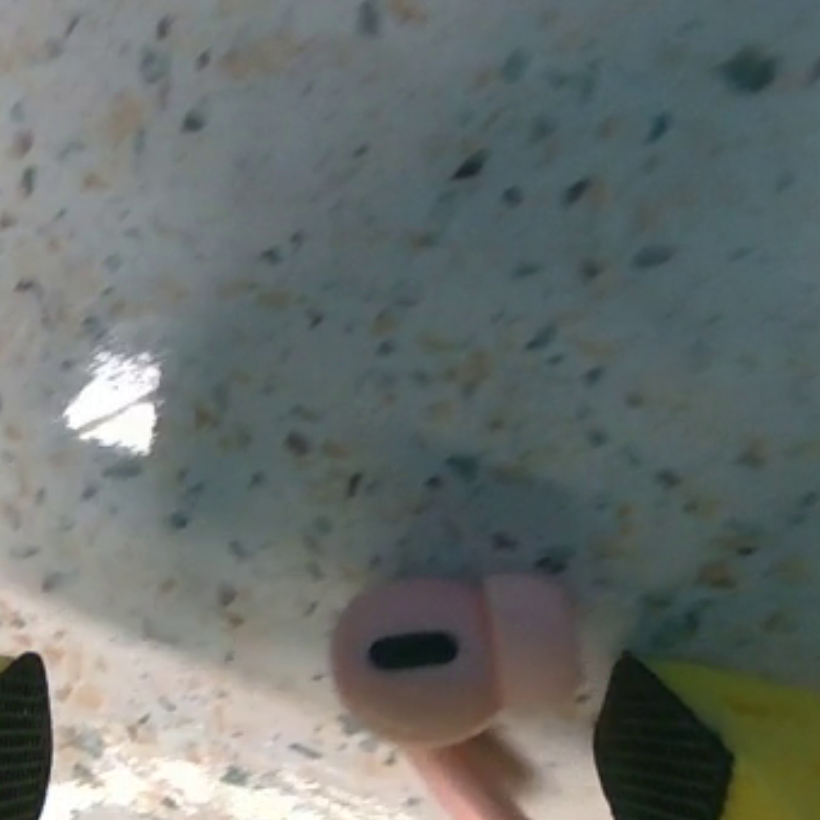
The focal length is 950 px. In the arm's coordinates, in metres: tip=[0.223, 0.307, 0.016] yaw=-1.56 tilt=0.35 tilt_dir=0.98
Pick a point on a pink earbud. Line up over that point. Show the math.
Pink earbud: at (452, 662)
Spot straight below the gripper: (328, 702)
Error right in the picture ≈ 0.012 m
Error up in the picture ≈ 0.008 m
Picture right, in the arm's axes = (cos(yaw), sin(yaw)) = (cos(-1.56), sin(-1.56)) = (0.011, -1.000)
Picture up, in the arm's axes = (-sin(yaw), cos(yaw)) = (1.000, 0.011)
Move = error right × picture right + error up × picture up = 0.012 × (0.011, -1.000) + 0.008 × (1.000, 0.011) = (0.008, -0.012) m
Target = tip + move = (0.223, 0.307) + (0.008, -0.012) = (0.231, 0.295) m
Length of the move = √(0.008² + (-0.012)²) = 0.014 m
Lined up before moving (within 0.02 m)? 0.014 < 0.02, so yes
